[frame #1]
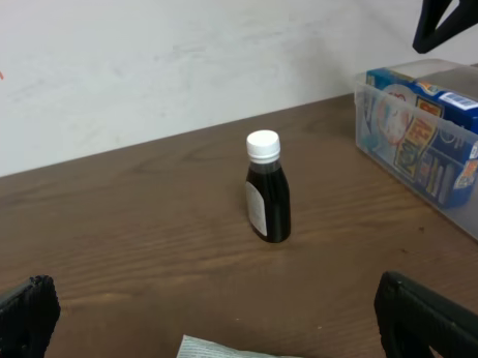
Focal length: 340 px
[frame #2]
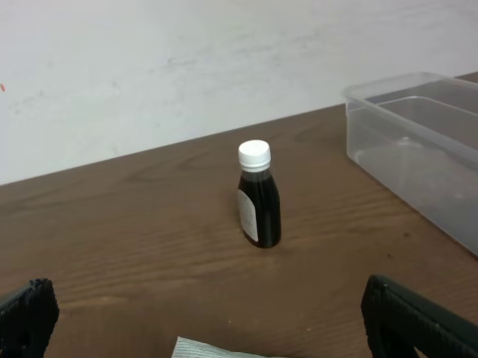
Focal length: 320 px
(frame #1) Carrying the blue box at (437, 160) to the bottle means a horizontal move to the left in the frame.
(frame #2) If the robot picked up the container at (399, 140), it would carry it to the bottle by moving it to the left in the frame.
